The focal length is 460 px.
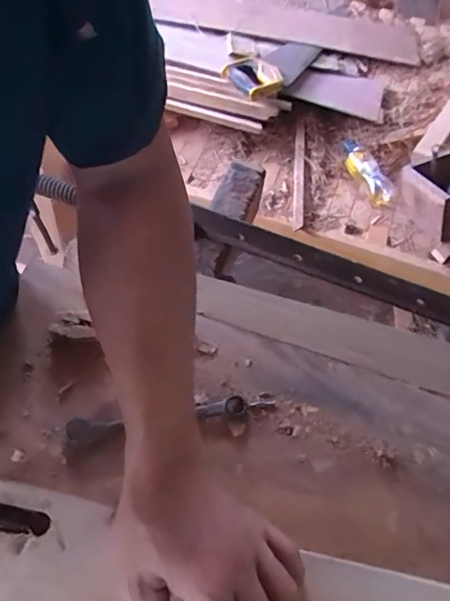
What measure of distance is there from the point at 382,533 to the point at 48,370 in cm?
34.6

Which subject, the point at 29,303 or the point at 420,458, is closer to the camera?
the point at 420,458

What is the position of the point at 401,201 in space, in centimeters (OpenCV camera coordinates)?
(39.3, -22.0, 103.2)

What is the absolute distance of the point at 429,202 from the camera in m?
0.927

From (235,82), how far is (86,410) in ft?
2.978

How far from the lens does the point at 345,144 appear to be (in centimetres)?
111.4

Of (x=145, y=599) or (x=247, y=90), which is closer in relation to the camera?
(x=145, y=599)

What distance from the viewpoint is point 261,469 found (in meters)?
0.428

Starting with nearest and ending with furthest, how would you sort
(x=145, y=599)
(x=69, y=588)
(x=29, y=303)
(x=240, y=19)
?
1. (x=145, y=599)
2. (x=69, y=588)
3. (x=29, y=303)
4. (x=240, y=19)

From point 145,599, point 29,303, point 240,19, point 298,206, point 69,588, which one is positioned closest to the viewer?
point 145,599

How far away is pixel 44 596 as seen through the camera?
29.6 cm

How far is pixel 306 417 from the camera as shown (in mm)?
445

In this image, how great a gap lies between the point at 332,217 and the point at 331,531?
0.761 metres

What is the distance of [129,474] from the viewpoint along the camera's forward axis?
30.0 cm

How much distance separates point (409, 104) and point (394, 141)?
0.166m

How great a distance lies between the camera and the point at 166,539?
271 millimetres

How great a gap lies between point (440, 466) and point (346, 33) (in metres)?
1.324

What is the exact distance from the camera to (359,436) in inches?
17.32

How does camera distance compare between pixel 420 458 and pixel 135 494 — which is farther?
pixel 420 458

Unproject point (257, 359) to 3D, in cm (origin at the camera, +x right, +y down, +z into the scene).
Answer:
(3.4, 6.1, 47.2)

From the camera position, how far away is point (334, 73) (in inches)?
48.96

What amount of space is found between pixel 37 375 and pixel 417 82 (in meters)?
1.280

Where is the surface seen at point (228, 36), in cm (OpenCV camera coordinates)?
(1.0, -70.2, 126.9)
